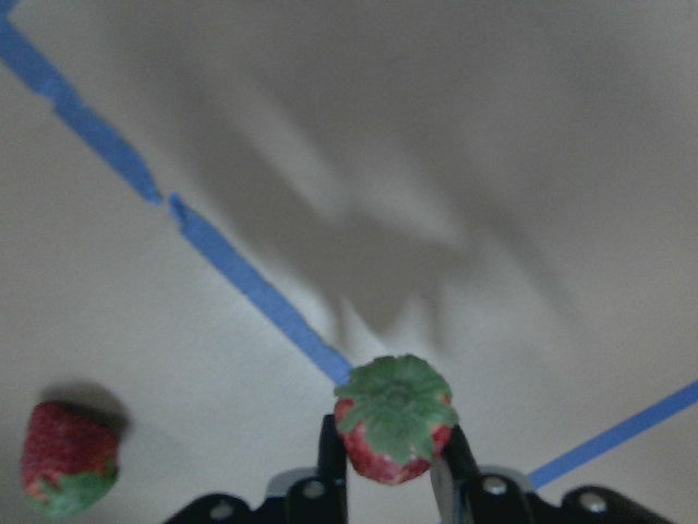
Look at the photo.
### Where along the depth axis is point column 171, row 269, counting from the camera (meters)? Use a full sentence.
From where the picture was taken, point column 171, row 269 is about 0.161 meters away.

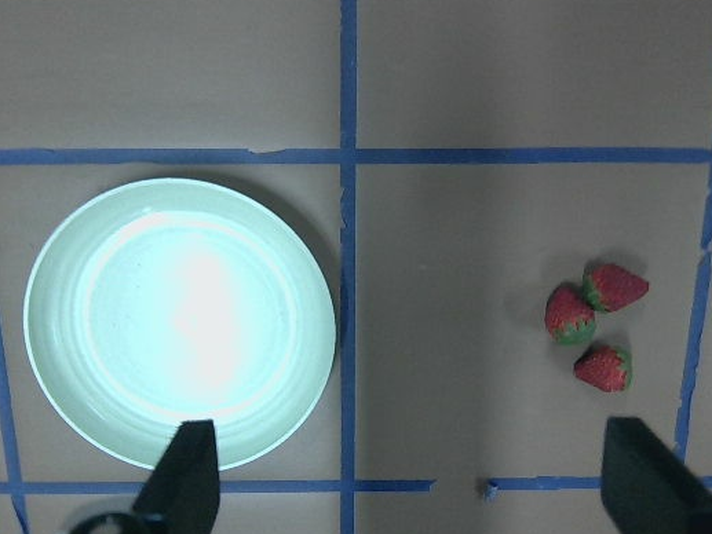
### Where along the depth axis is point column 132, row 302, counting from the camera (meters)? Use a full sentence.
From where the picture was taken, point column 132, row 302 is about 0.423 meters away.

